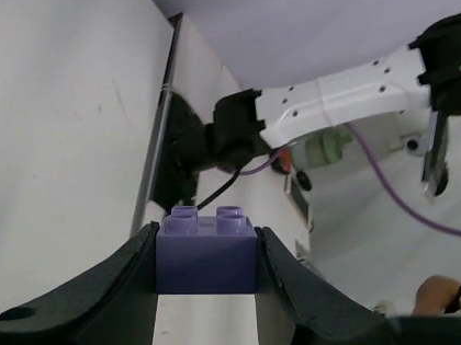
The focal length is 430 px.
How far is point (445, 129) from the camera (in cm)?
71.9
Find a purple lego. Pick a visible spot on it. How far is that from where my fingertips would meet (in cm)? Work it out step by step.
Where the fingertips would meet: at (207, 233), depth ≈ 14.9 cm
Purple lego: at (206, 251), depth ≈ 13.0 cm
Ahead = object depth - fingertip depth = 13.0 - 14.9 = -1.9 cm
Right of the fingertips ≈ 0.1 cm
Down from the fingertips ≈ 0.3 cm
Straight-line distance = √(ahead² + right² + down²) = √((-1.9)² + 0.1² + 0.3²) = 1.9 cm
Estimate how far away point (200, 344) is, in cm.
57.4
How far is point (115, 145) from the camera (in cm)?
51.5
